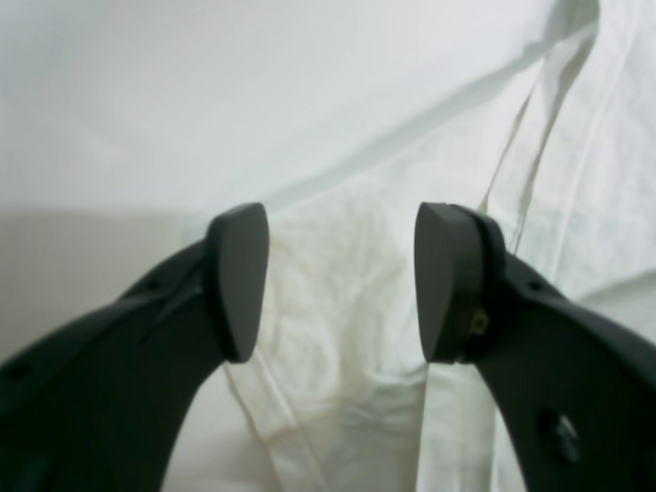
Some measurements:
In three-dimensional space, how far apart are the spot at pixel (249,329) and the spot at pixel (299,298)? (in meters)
About 0.137 m
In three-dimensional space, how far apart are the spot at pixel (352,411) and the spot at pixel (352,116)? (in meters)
About 0.190 m
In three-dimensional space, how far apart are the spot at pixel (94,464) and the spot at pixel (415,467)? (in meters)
About 0.223 m
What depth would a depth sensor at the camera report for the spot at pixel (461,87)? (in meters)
About 0.217 m
